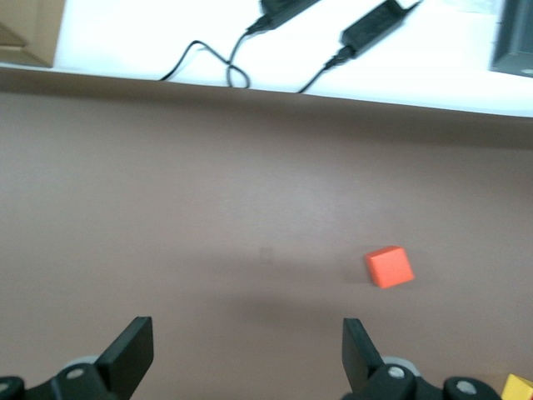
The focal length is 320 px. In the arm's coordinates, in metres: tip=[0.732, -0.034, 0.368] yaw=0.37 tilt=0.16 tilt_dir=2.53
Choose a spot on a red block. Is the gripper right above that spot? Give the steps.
Red block: at (389, 267)
Where the gripper would land: (283, 250)
Error right in the picture ≈ 0.158 m
Error up in the picture ≈ -0.023 m
Picture right, in the arm's axes = (cos(yaw), sin(yaw)) = (cos(0.37), sin(0.37)) = (0.932, 0.362)
Picture up, in the arm's axes = (-sin(yaw), cos(yaw)) = (-0.362, 0.932)
Move = error right * picture right + error up * picture up = 0.158 * (0.932, 0.362) + (-0.023) * (-0.362, 0.932) = (0.156, 0.036) m
New position = tip + move = (0.732, -0.034) + (0.156, 0.036) = (0.888, 0.002) m
Distance to move = sqrt(0.156^2 + 0.036^2) = 0.160 m
Lined up (within 0.02 m)? 0.160 >= 0.02, so no
